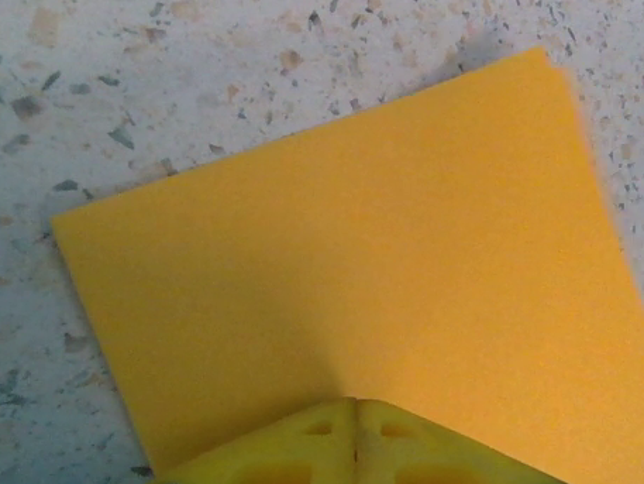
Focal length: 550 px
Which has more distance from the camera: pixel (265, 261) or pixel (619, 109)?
Farther: pixel (619, 109)

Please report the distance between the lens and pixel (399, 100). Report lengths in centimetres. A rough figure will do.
I'd estimate 10 cm.

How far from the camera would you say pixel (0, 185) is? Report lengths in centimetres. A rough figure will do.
Depth: 7 cm.

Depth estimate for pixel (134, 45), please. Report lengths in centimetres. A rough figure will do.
Approximately 8 cm.

